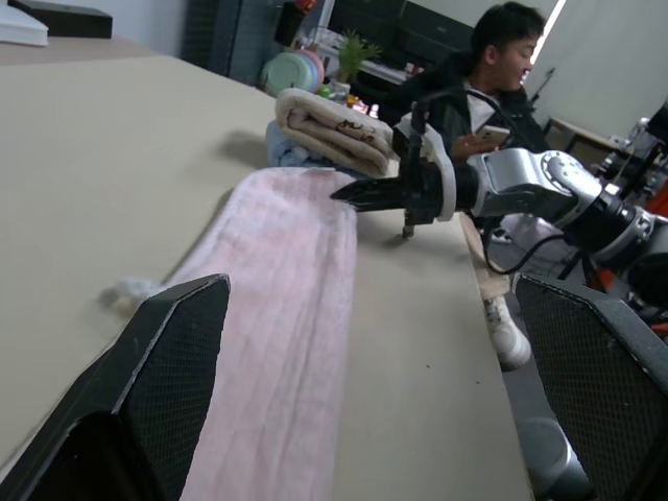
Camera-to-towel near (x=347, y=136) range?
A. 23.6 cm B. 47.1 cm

B.

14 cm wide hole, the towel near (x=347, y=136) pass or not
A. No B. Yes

B.

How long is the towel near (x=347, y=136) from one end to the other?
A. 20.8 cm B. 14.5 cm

B.

